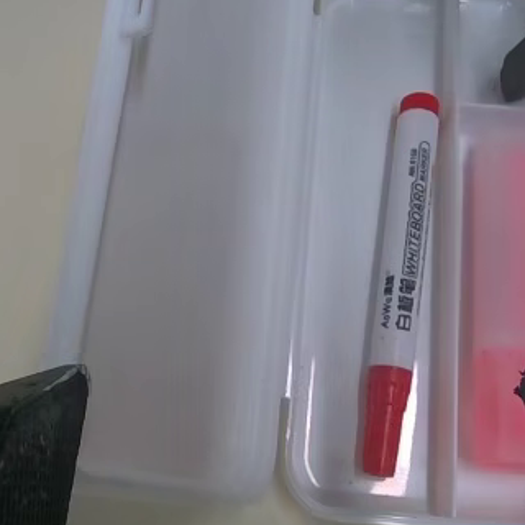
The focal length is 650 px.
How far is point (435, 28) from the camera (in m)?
0.251
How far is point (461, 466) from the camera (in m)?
0.196
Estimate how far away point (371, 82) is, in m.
0.247
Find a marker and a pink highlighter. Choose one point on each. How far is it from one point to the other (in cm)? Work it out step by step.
Marker: pixel (410, 196), depth ≈ 20.7 cm
Pink highlighter: pixel (515, 237), depth ≈ 20.7 cm
Offset in the image plane ≈ 3.6 cm
Depth offset = 20.7 - 20.7 = 0.0 cm
Straight-line distance = sqrt(offset in the image plane^2 + depth offset^2) = sqrt(3.6^2 + 0.0^2) = 3.6 cm
